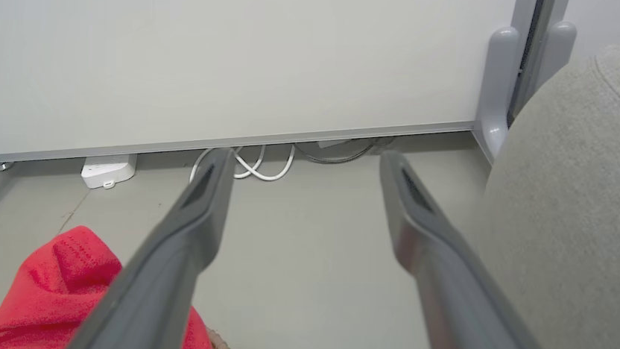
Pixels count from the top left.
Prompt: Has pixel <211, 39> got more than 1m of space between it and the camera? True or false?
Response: false

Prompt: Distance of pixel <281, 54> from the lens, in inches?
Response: It's roughly 20.6in from the lens.

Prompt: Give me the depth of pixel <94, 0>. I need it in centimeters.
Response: Maybe 47.7cm.

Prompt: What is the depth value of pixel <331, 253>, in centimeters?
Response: Looks like 54.8cm.

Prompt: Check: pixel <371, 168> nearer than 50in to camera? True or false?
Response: true

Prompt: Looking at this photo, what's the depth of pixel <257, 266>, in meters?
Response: Roughly 0.546m from the viewpoint.

